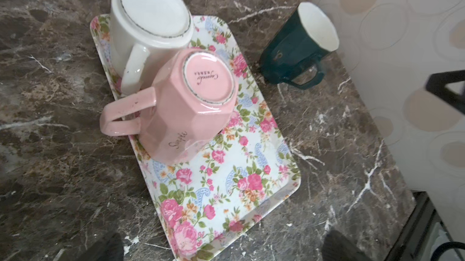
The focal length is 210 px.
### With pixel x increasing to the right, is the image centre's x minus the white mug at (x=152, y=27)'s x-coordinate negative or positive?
Positive

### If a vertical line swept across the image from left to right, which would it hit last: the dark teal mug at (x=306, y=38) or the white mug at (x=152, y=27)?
The dark teal mug

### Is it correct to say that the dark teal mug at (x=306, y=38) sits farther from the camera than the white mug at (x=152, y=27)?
Yes

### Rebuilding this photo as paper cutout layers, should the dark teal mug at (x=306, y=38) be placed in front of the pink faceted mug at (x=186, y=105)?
No

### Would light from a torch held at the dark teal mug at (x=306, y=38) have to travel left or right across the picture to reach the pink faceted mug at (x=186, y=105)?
Left

